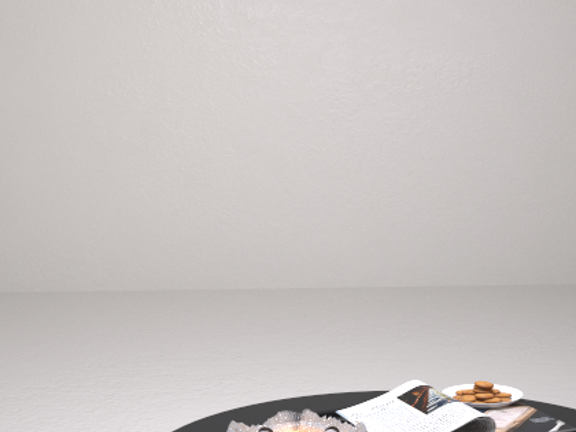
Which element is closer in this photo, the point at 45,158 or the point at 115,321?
the point at 115,321

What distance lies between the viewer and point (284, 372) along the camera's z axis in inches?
193

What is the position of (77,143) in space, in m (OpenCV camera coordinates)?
(-1.21, -0.42, 7.00)

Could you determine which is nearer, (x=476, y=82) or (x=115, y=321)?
(x=115, y=321)

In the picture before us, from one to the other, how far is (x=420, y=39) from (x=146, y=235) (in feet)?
6.33

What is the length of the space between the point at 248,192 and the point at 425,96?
1.15 meters

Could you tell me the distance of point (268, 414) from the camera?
8.16ft

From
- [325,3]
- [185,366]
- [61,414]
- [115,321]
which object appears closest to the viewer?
[61,414]

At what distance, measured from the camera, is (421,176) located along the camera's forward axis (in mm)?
6911

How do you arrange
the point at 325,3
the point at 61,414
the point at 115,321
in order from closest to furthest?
the point at 61,414 < the point at 115,321 < the point at 325,3

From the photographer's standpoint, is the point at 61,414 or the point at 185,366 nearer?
the point at 61,414

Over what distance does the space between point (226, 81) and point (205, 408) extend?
2934 millimetres

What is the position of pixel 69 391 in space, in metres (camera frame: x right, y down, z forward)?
(-0.82, 0.66, 4.65)

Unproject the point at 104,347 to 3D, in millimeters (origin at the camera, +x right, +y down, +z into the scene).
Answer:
(-812, 580, 5457)

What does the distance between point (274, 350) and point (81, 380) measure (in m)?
0.90

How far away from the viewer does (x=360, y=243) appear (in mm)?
6966

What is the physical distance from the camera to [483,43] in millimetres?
6822

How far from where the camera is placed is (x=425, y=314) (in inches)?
239

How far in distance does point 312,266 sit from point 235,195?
600 millimetres

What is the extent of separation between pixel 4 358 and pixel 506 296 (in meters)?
2.71

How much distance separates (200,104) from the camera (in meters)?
6.94

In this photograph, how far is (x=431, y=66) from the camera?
270 inches

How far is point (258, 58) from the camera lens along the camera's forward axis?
6892mm
